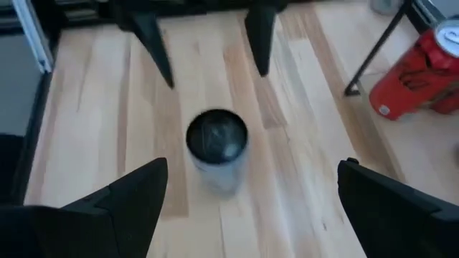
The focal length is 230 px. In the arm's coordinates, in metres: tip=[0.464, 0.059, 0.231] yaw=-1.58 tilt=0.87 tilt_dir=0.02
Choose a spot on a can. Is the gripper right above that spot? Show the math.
Can: at (423, 74)
Spot straight below the gripper: (246, 227)
Gap right in the image ≈ 0.193 m
Gap up in the image ≈ 0.137 m
Image right, in the arm's axes = (cos(yaw), sin(yaw)) = (cos(-1.58), sin(-1.58)) = (-0.009, -1.000)
Image up, in the arm's axes = (-sin(yaw), cos(yaw)) = (1.000, -0.009)
Move = gap right × image right + gap up × image up = 0.193 × (-0.009, -1.000) + 0.137 × (1.000, -0.009) = (0.135, -0.194) m
Target = tip + move = (0.464, 0.059) + (0.135, -0.194) = (0.599, -0.135) m
Length of the move = √(0.135² + (-0.194)²) = 0.236 m
Lined up (within 0.02 m)? 0.236 ≥ 0.02, so no
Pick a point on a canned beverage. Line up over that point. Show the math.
Canned beverage: at (217, 132)
Spot straight below the gripper: (246, 227)
Gap right in the image ≈ -0.027 m
Gap up in the image ≈ 0.060 m
Image right, in the arm's axes = (cos(yaw), sin(yaw)) = (cos(-1.58), sin(-1.58)) = (-0.009, -1.000)
Image up, in the arm's axes = (-sin(yaw), cos(yaw)) = (1.000, -0.009)
Move = gap right × image right + gap up × image up = -0.027 × (-0.009, -1.000) + 0.060 × (1.000, -0.009) = (0.060, 0.026) m
Target = tip + move = (0.464, 0.059) + (0.060, 0.026) = (0.524, 0.085) m
Length of the move = √(0.060² + 0.026²) = 0.065 m
Lined up already (within 0.02 m)? 0.065 ≥ 0.02, so no
